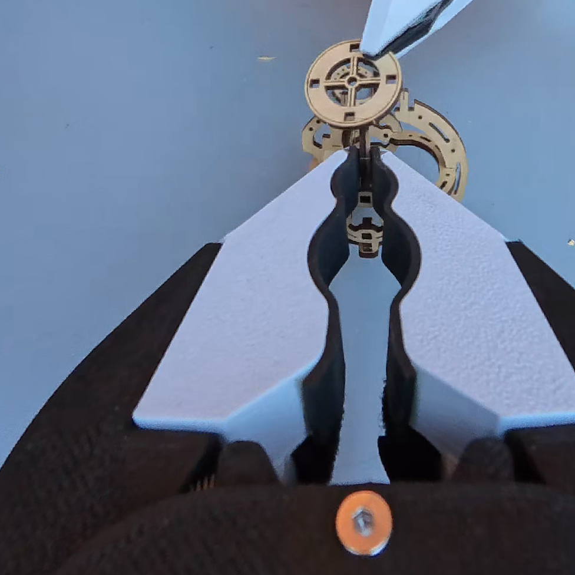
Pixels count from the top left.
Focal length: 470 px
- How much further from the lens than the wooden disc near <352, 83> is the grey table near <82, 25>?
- 0.075 m
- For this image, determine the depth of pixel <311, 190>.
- 0.110 m
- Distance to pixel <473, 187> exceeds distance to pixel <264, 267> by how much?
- 0.120 m
